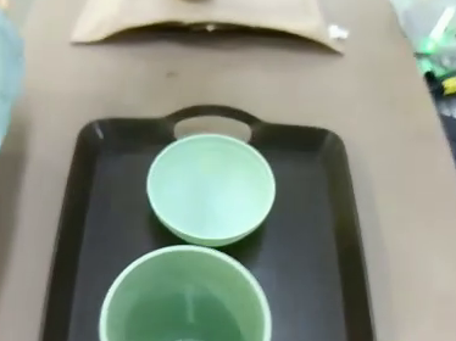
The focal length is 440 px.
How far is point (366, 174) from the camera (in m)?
0.483
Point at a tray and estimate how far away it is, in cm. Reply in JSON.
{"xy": [317, 288], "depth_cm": 40.7}
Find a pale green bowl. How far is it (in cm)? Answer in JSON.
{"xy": [210, 188], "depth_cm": 42.9}
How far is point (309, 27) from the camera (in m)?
0.572
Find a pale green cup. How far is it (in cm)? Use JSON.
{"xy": [185, 329], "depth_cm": 34.6}
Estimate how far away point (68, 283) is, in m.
0.388
